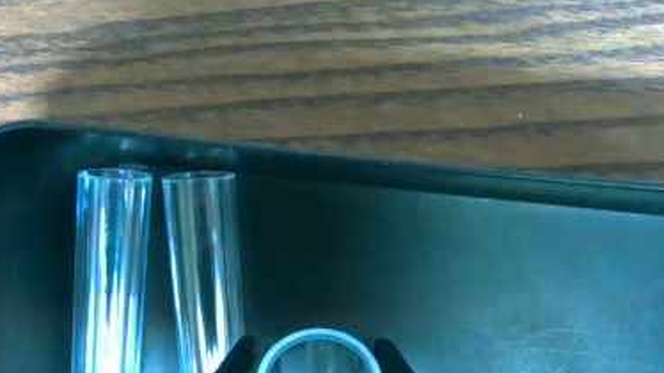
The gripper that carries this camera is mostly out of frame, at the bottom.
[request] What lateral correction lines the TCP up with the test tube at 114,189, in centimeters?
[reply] Laterally, the test tube at 114,189 lies away from the gripper tips by 4.8 cm to the left.
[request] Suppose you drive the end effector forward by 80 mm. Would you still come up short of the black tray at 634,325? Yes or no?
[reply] no
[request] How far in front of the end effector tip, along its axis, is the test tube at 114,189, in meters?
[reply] Moving straight along its axis, the tool tip reaches the level of the test tube at 114,189 after 0.039 m.
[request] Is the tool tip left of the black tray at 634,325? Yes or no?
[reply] yes
